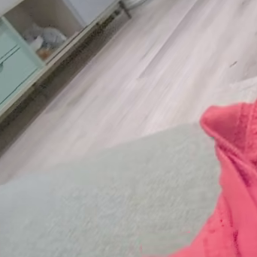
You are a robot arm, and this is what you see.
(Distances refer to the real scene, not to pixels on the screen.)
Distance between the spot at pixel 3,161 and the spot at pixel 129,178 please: 1.88 m
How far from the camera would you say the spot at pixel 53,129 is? 2.00 m
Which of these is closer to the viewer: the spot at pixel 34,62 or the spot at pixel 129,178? the spot at pixel 129,178
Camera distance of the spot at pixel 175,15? 2.36 m
